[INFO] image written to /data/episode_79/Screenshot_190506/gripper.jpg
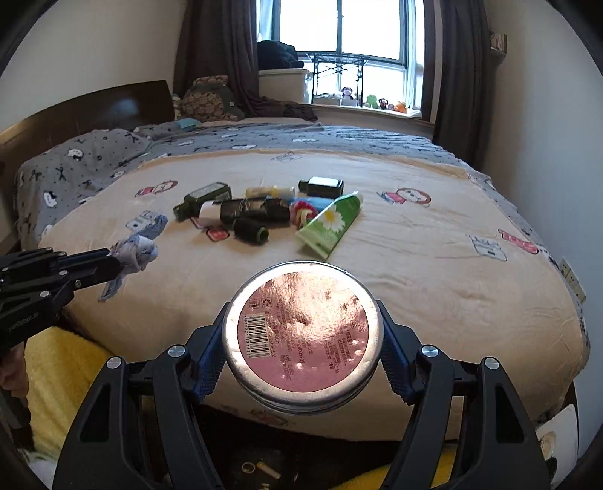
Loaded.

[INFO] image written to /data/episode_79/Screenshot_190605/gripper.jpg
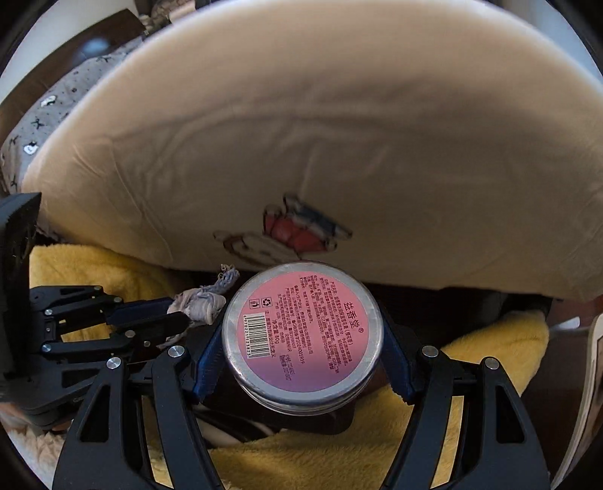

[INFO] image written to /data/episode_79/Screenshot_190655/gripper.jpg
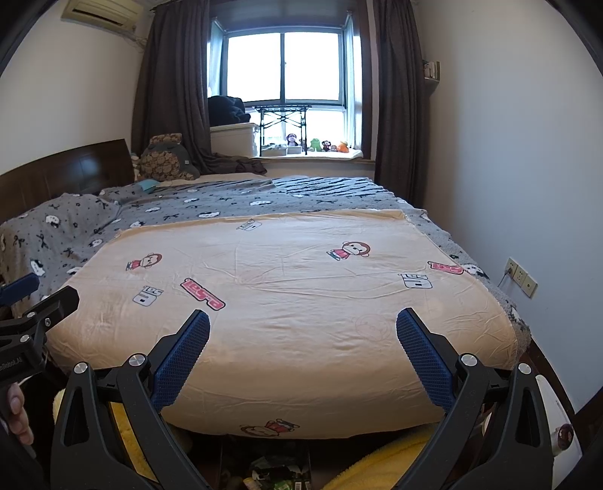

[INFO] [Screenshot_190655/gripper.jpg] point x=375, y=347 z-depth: 31.9 centimetres
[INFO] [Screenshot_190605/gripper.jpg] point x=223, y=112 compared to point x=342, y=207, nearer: Point x=223, y=112
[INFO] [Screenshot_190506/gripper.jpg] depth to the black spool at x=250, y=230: 28.5 centimetres
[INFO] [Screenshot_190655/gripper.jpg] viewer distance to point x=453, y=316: 34.8 centimetres
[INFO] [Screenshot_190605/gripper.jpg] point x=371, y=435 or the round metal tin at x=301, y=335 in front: The round metal tin at x=301, y=335
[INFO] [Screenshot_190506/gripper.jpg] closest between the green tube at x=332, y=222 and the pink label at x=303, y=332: The pink label
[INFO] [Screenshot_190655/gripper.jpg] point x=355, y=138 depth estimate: 193.7 centimetres
